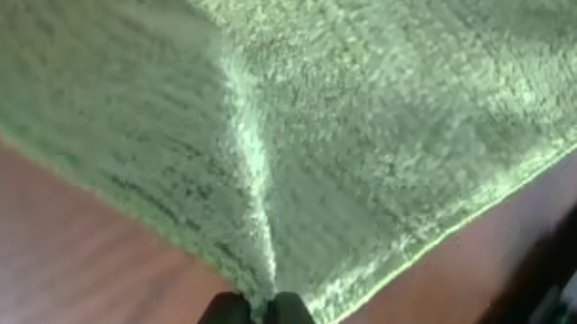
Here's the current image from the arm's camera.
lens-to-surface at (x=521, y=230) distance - 47.7cm
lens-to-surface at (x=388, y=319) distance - 35.9cm
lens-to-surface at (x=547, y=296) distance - 47.0cm
